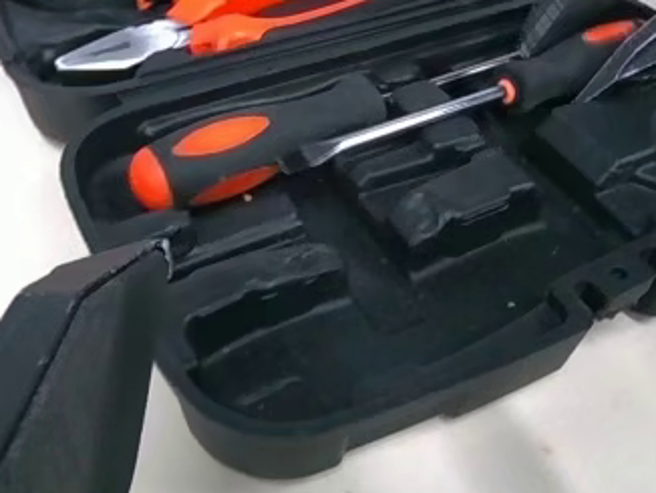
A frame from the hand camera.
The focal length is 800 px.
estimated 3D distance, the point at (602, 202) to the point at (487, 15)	0.100 meters.
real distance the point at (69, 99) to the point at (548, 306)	0.169 meters.
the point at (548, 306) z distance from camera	0.220 meters.
